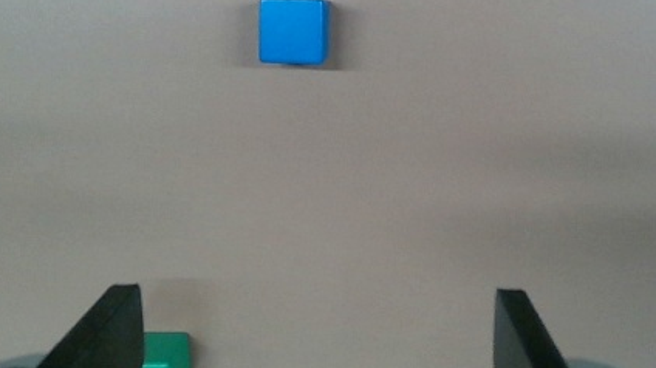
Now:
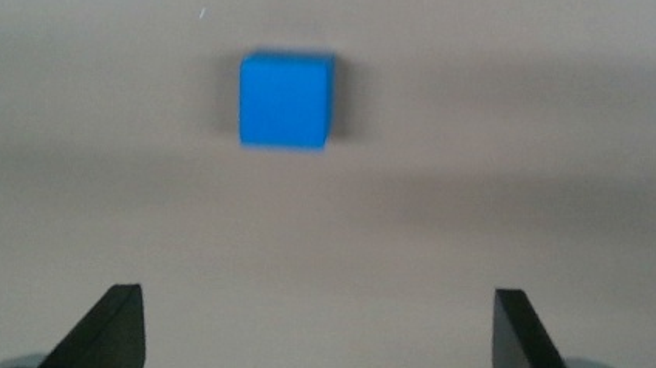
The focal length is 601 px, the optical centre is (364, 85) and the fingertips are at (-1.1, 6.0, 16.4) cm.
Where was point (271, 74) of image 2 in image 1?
[284, 5]
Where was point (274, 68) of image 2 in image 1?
[287, 0]
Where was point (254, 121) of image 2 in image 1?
[272, 40]
